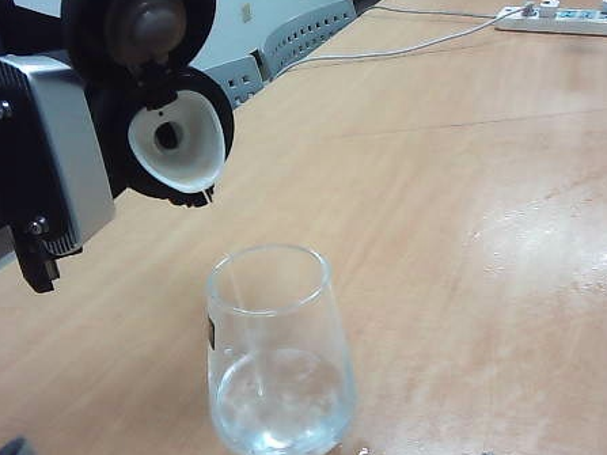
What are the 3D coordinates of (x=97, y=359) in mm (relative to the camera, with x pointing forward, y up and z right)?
(590, -125, -195)

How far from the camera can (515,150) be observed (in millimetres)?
923

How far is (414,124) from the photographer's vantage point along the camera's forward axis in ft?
3.405

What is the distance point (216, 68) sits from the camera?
4.027ft

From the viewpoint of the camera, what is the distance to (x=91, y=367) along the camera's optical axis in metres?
0.581

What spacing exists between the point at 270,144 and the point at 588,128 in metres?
0.502

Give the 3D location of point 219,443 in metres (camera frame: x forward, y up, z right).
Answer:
(0.496, -0.172, -0.067)

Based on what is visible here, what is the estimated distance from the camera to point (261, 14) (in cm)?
396.6

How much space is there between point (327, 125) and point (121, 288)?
1.667 feet

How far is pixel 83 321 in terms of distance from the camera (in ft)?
2.103

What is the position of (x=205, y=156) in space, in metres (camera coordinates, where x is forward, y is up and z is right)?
(0.288, 0.033, -0.046)

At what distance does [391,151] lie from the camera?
95.3 cm

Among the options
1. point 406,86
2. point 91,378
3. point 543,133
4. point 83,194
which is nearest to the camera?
point 83,194

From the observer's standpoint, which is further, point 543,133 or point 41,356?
point 543,133

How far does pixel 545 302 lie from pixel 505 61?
2.691 feet

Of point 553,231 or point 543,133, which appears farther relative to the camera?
point 543,133

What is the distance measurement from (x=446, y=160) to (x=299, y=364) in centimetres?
66.9

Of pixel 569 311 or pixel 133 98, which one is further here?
pixel 569 311

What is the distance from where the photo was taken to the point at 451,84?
1.193 meters

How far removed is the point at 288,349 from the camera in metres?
0.291

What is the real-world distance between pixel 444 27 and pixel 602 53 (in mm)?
406

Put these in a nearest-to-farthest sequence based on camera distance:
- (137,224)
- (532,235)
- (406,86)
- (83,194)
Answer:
(83,194), (532,235), (137,224), (406,86)

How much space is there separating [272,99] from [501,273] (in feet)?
2.214
